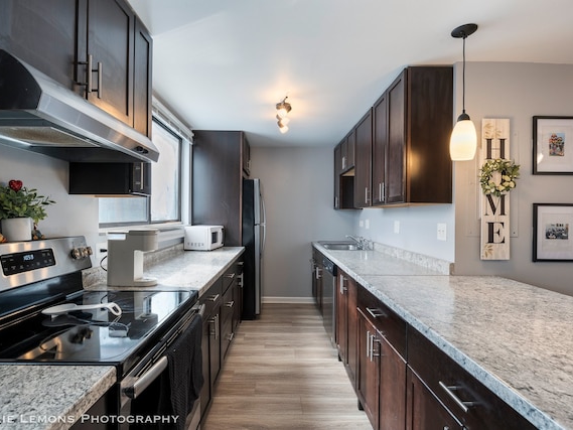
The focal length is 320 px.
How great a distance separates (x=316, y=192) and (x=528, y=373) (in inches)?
160

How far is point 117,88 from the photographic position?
1471mm

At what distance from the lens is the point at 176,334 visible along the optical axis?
1304 millimetres

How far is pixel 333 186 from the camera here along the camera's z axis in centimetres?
476

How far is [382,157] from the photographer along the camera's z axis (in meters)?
2.61

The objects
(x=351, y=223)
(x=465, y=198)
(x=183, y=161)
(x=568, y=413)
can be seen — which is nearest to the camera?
(x=568, y=413)

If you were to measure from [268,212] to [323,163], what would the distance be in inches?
43.7

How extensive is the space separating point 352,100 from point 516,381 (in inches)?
96.5

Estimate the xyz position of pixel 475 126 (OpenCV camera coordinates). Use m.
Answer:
(1.19, -0.56, 2.05)

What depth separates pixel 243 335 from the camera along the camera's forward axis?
3349 millimetres

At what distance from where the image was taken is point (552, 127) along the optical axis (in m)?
2.05

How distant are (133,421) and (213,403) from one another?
1359 millimetres

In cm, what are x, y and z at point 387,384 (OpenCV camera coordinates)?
(50, 83, 159)

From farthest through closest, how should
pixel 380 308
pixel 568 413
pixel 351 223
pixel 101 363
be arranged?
pixel 351 223 → pixel 380 308 → pixel 101 363 → pixel 568 413

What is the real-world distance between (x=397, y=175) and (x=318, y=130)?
68.5 inches

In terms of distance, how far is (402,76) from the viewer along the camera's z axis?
2182 millimetres

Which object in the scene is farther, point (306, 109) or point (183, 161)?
point (183, 161)

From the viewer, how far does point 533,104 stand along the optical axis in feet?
6.81

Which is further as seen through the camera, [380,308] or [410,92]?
[410,92]

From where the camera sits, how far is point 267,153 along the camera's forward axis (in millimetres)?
4739

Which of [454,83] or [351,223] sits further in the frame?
[351,223]

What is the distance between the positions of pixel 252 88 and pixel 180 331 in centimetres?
189

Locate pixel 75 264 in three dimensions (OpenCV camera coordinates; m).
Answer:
(-1.04, 0.24, 1.53)
